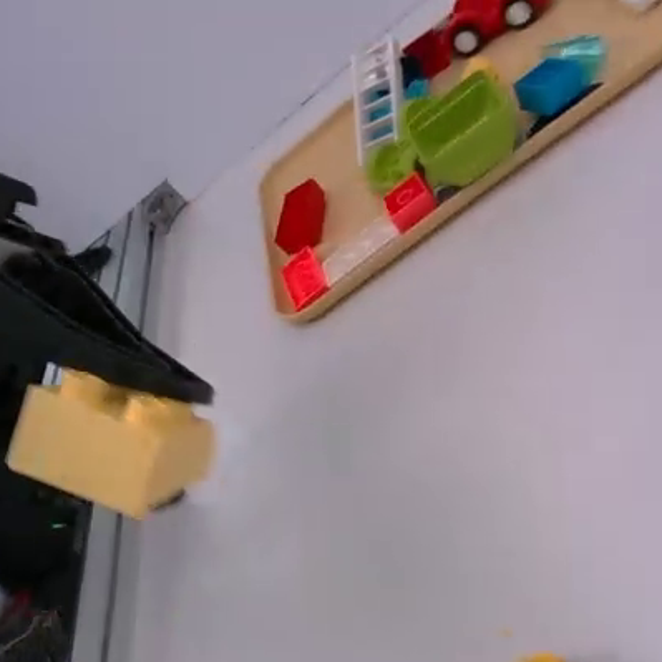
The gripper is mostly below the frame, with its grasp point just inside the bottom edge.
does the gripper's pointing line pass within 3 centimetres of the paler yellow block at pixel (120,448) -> No
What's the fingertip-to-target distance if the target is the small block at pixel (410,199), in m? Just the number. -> 0.374
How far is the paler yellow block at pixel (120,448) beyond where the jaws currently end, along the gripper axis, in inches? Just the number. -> 2.0
